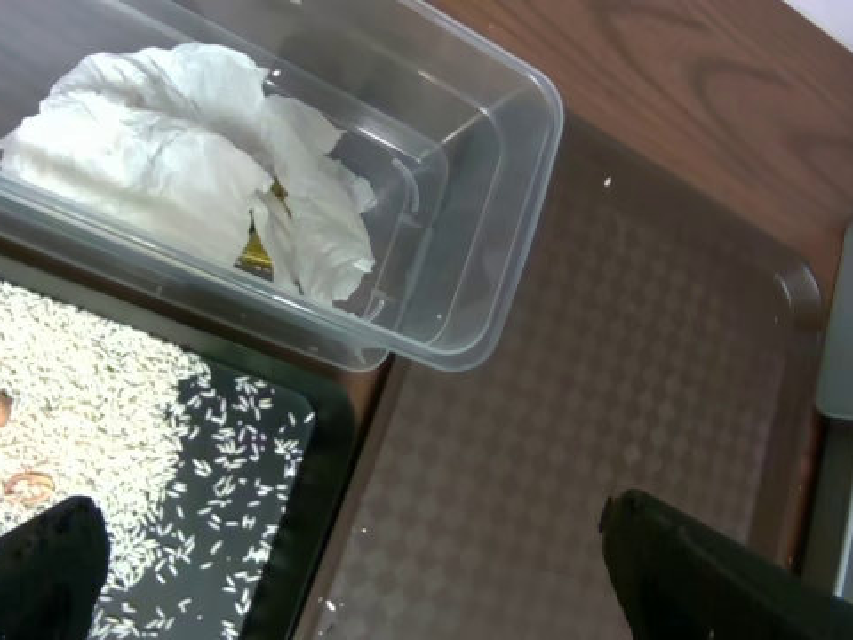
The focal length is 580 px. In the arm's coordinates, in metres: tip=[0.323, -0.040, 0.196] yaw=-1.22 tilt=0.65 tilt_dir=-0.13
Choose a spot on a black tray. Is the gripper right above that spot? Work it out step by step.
Black tray: at (308, 393)
Going straight down, the gripper lands at: (213, 430)
Offset right in the image ≈ 0.047 m
Offset up in the image ≈ 0.018 m
Image right, in the arm's axes = (cos(yaw), sin(yaw)) = (cos(-1.22), sin(-1.22)) = (0.344, -0.939)
Image up, in the arm's axes = (-sin(yaw), cos(yaw)) = (0.939, 0.344)
Move = offset right · image right + offset up · image up = 0.047 · (0.344, -0.939) + 0.018 · (0.939, 0.344) = (0.033, -0.038) m
Target = tip + move = (0.323, -0.040) + (0.033, -0.038) = (0.356, -0.078) m
Length of the move = √(0.033² + (-0.038)²) = 0.050 m
Lined up (within 0.02 m)? 0.050 ≥ 0.02, so no
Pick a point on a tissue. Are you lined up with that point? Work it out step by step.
Tissue: at (159, 139)
Going straight down, the gripper lands at: (213, 430)
Offset right in the image ≈ -0.032 m
Offset up in the image ≈ 0.116 m
Image right, in the arm's axes = (cos(yaw), sin(yaw)) = (cos(-1.22), sin(-1.22)) = (0.344, -0.939)
Image up, in the arm's axes = (-sin(yaw), cos(yaw)) = (0.939, 0.344)
Move = offset right · image right + offset up · image up = -0.032 · (0.344, -0.939) + 0.116 · (0.939, 0.344) = (0.098, 0.070) m
Target = tip + move = (0.323, -0.040) + (0.098, 0.070) = (0.421, 0.030) m
Length of the move = √(0.098² + 0.070²) = 0.120 m
Lined up (within 0.02 m)? 0.120 ≥ 0.02, so no
